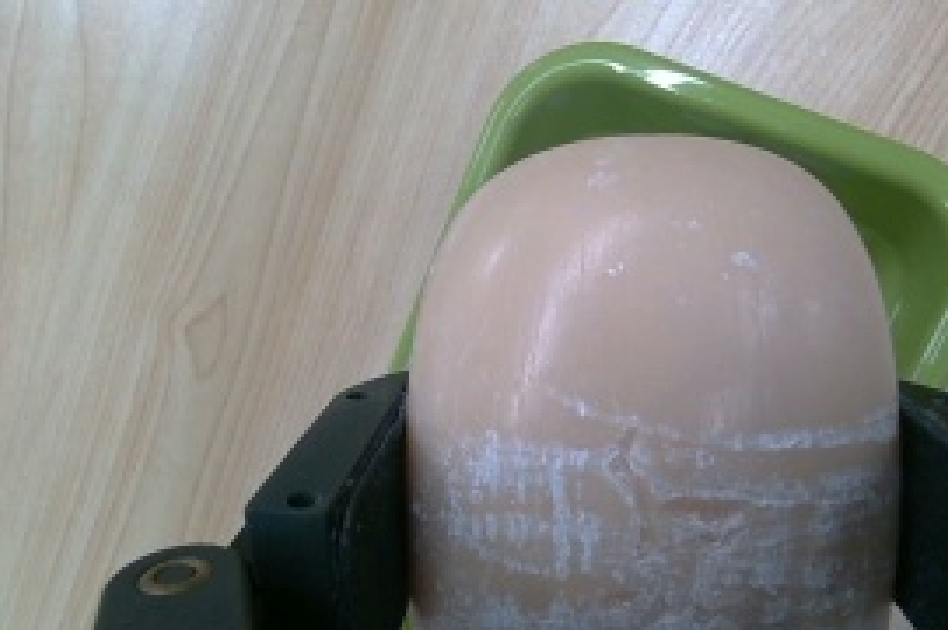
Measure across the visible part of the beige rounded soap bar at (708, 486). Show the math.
Real size ≈ 5.0 cm
Endpoints: (411, 486), (897, 486)
Size in the image = 897 − 411 = 486 px
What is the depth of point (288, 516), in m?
0.07
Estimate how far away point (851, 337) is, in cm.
7.4
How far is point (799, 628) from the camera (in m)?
0.07
